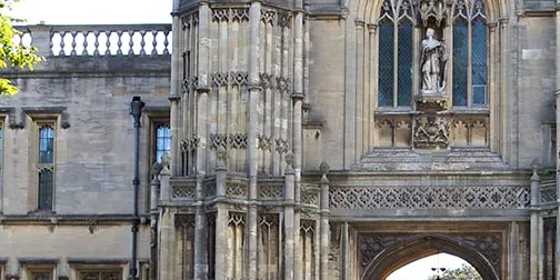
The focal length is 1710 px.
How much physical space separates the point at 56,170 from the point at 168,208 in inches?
186

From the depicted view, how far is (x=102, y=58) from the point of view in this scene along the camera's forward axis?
37.2 meters

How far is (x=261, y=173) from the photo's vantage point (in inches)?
1300

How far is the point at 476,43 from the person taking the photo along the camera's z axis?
34.6 metres

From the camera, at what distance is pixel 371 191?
33889mm

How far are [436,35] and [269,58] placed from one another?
366 cm

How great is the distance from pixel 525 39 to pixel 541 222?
12.2 feet

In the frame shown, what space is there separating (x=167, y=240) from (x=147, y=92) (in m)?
4.95

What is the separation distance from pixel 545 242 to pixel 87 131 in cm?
1043

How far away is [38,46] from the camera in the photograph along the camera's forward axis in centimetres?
3769

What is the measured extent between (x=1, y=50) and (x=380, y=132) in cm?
1461

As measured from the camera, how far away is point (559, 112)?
108 ft

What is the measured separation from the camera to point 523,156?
33595 mm

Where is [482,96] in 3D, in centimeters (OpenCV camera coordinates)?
(409, -89, 3444)

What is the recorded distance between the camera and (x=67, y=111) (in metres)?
37.2

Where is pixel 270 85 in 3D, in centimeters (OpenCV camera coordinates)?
(-18, -106, 3308)

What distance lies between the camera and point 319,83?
34313 millimetres

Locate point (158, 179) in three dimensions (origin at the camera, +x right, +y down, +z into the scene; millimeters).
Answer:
(-2446, 794, 34618)
